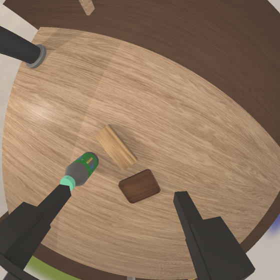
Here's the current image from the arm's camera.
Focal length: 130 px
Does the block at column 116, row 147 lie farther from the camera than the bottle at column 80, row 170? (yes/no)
Yes.

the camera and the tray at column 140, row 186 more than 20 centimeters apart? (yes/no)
Yes.

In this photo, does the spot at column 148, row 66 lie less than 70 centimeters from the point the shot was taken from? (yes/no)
Yes.

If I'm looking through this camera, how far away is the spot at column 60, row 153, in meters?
Looks like 0.365 meters.

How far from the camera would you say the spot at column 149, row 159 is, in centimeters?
The spot at column 149, row 159 sits about 37.1 centimeters away.

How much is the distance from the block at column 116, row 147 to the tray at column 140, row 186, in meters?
That's roughly 0.143 meters.

